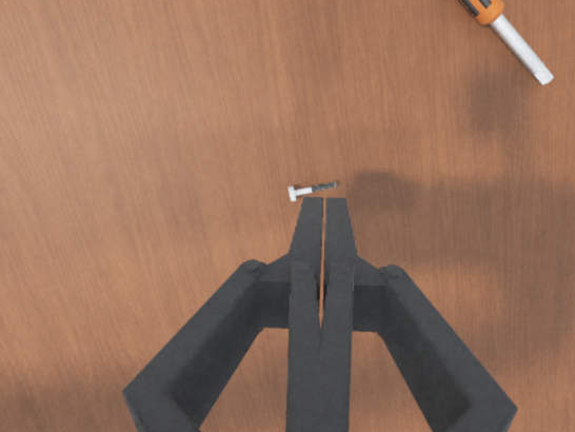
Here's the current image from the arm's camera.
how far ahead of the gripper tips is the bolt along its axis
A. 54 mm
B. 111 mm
A

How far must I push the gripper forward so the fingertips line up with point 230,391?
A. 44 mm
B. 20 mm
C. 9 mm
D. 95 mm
B

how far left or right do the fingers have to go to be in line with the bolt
left: 10 mm

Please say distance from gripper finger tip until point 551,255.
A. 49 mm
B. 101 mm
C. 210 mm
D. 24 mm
C

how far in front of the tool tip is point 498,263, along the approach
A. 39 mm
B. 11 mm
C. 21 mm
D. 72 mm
D

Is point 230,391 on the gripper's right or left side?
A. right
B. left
B

